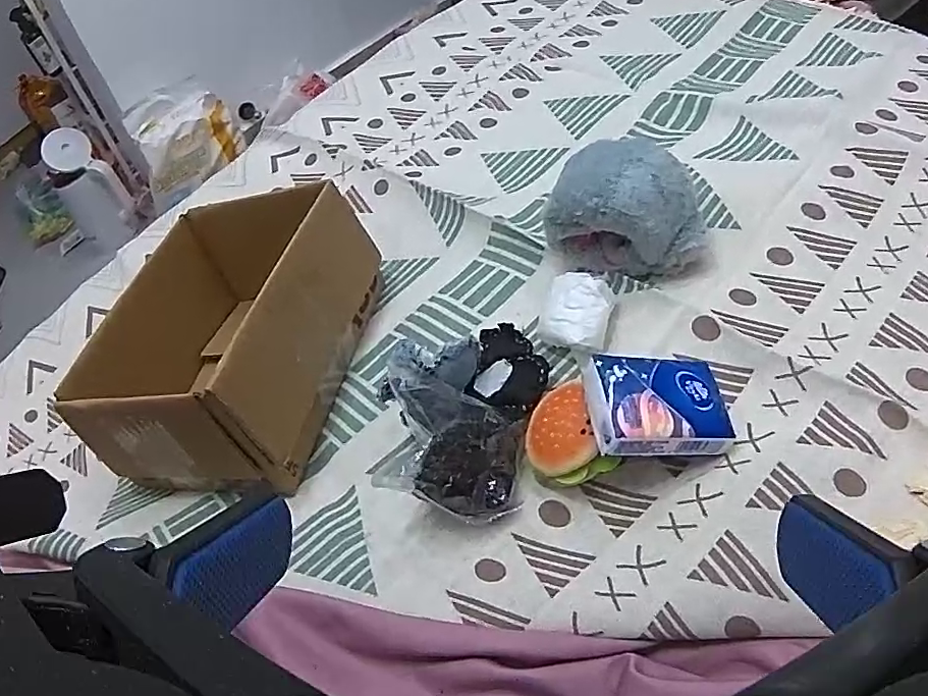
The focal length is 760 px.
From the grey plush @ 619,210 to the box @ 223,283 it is 34 cm.
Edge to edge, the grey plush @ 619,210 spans 9 cm.
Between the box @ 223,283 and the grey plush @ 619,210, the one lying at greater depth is the box.
